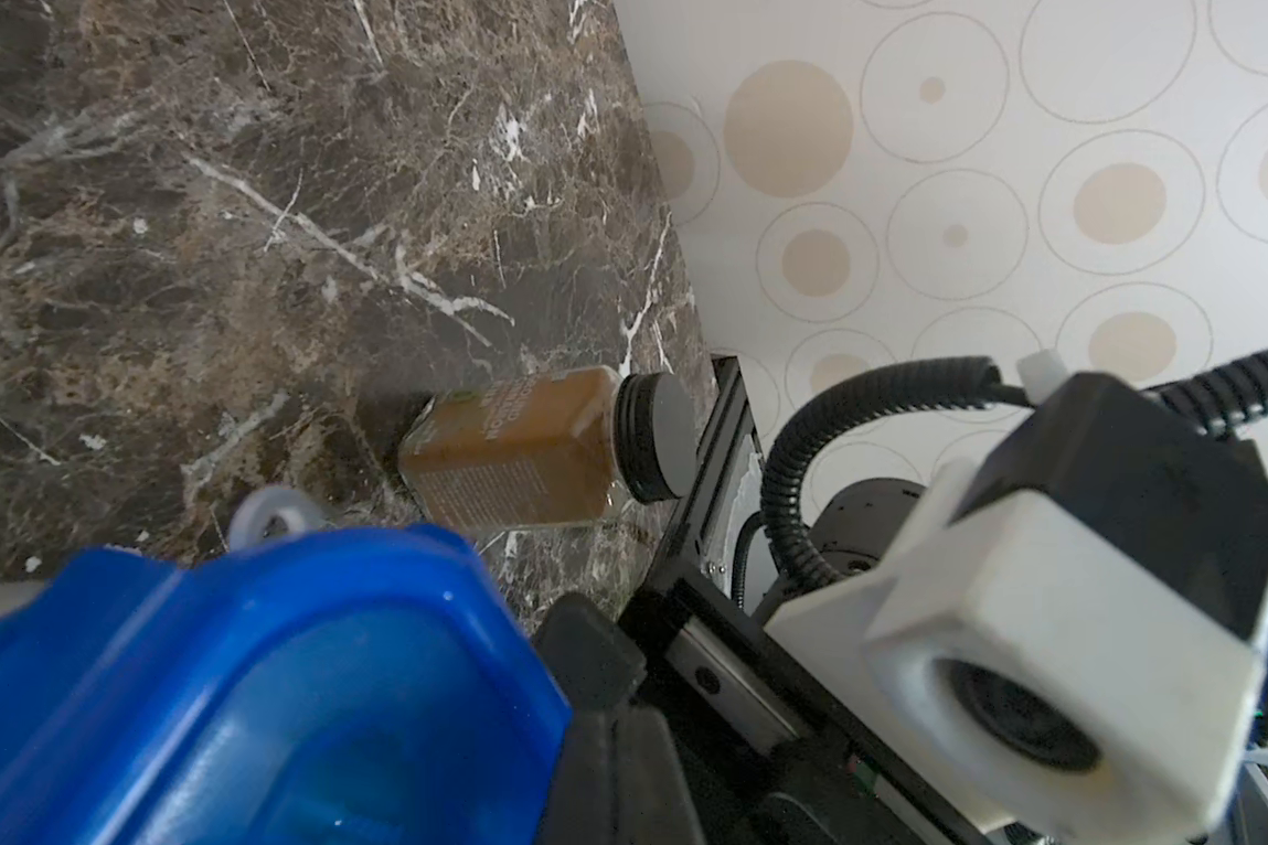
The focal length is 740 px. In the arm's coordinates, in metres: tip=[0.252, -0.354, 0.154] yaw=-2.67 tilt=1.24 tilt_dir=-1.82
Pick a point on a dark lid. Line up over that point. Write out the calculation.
Dark lid: at (651, 416)
Going straight down, the gripper lands at: (539, 743)
Offset right in the picture ≈ 0.127 m
Offset up in the picture ≈ 0.070 m
Picture right, in the arm's axes = (cos(yaw), sin(yaw)) = (cos(-2.67), sin(-2.67)) = (-0.891, -0.454)
Picture up, in the arm's axes = (-sin(yaw), cos(yaw)) = (0.454, -0.891)
Move = offset right × picture right + offset up × picture up = 0.127 × (-0.891, -0.454) + 0.070 × (0.454, -0.891) = (-0.081, -0.120) m
Target = tip + move = (0.252, -0.354) + (-0.081, -0.120) = (0.171, -0.474) m
Length of the move = √((-0.081)² + (-0.120)²) = 0.145 m
Lined up to begin with (within 0.02 m)? 0.145 ≥ 0.02, so no
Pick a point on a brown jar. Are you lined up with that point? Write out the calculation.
Brown jar: at (525, 452)
Going straight down, the gripper lands at: (539, 743)
Offset right in the picture ≈ 0.122 m
Offset up in the picture ≈ 0.063 m
Picture right, in the arm's axes = (cos(yaw), sin(yaw)) = (cos(-2.67), sin(-2.67)) = (-0.891, -0.454)
Picture up, in the arm's axes = (-sin(yaw), cos(yaw)) = (0.454, -0.891)
Move = offset right × picture right + offset up × picture up = 0.122 × (-0.891, -0.454) + 0.063 × (0.454, -0.891) = (-0.080, -0.112) m
Target = tip + move = (0.252, -0.354) + (-0.080, -0.112) = (0.172, -0.466) m
Length of the move = √((-0.080)² + (-0.112)²) = 0.138 m
Lined up (within 0.02 m)? 0.138 ≥ 0.02, so no
